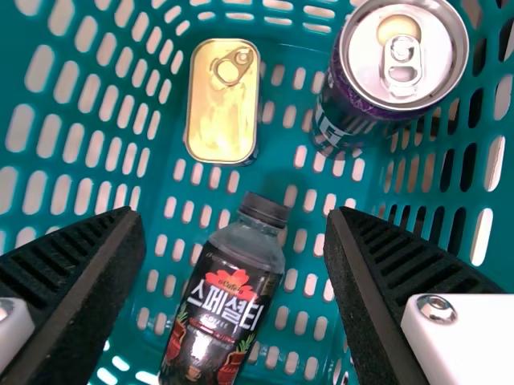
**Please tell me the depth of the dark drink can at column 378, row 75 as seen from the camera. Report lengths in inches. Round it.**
5

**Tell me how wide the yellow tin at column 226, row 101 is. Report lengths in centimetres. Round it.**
6

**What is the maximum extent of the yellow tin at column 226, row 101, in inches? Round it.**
4

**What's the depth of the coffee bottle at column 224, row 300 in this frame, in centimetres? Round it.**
22

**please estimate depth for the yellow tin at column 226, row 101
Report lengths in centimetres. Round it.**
25

